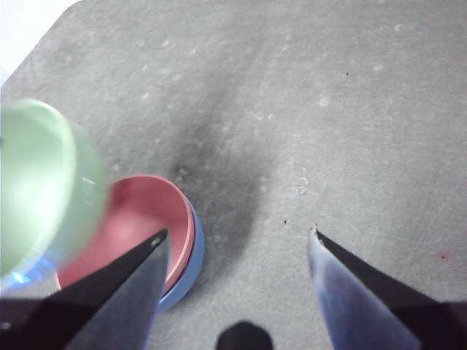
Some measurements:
Someone directly behind the camera, looking where it looks, wants to face the red bowl at (148, 204). Should they turn right or left?
Left

Relative to the green bowl at (54, 184), is the camera's pointing error a leftward one?
No

